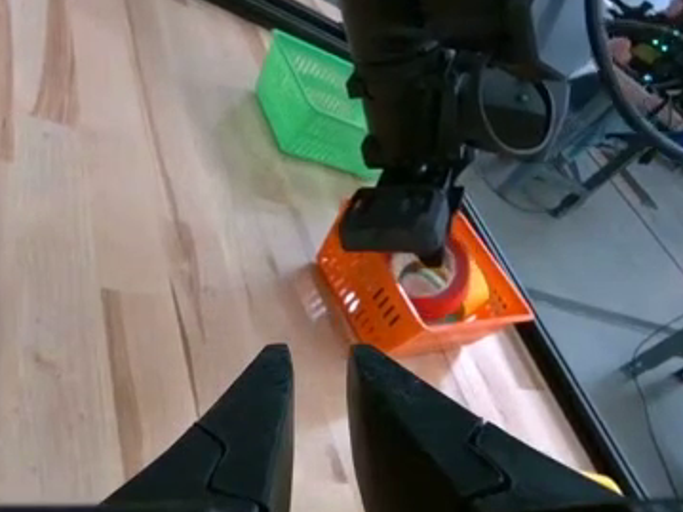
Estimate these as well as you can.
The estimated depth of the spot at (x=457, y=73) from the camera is 0.342 m.
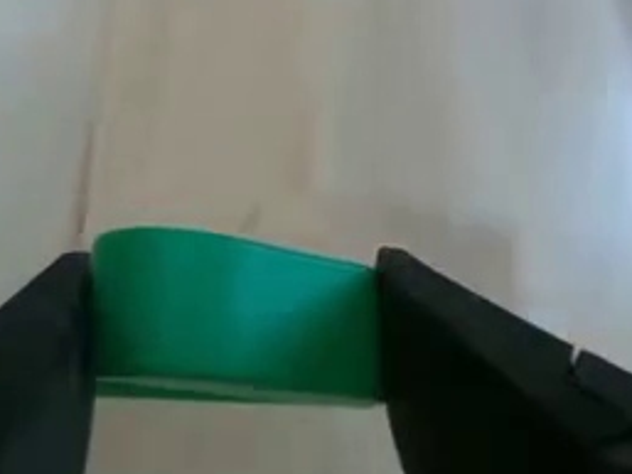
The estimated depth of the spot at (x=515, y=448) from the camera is 0.075 m.
